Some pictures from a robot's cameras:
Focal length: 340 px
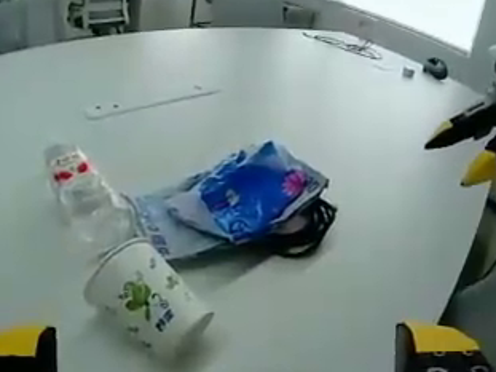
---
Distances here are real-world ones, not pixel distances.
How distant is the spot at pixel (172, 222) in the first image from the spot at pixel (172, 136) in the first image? The spot at pixel (172, 136) in the first image and the spot at pixel (172, 222) in the first image sit about 0.209 meters from each other.
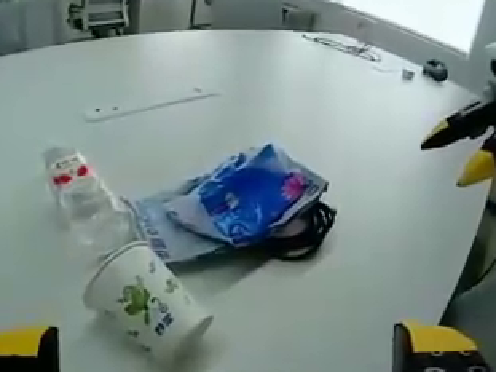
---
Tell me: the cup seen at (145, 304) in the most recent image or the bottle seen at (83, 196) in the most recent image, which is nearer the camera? Depth-wise, of the cup seen at (145, 304) in the most recent image and the bottle seen at (83, 196) in the most recent image, the nearer is the cup.
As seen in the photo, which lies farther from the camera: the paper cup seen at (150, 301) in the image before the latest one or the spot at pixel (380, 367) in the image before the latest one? Of the paper cup seen at (150, 301) in the image before the latest one and the spot at pixel (380, 367) in the image before the latest one, the one farther from the camera is the spot at pixel (380, 367) in the image before the latest one.
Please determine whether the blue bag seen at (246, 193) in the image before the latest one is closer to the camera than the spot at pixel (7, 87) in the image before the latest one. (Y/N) Y
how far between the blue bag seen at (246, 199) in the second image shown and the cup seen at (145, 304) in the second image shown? Between the blue bag seen at (246, 199) in the second image shown and the cup seen at (145, 304) in the second image shown, the distance is 0.171 meters.
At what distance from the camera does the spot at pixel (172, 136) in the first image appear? The spot at pixel (172, 136) in the first image lies at roughly 0.514 meters from the camera.
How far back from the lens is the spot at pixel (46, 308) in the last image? Measured from the camera, the spot at pixel (46, 308) in the last image is 0.244 meters away.
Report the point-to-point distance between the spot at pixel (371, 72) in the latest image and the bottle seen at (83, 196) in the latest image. A string stretched from the spot at pixel (371, 72) in the latest image to the bottle seen at (83, 196) in the latest image would measure 1.198 meters.
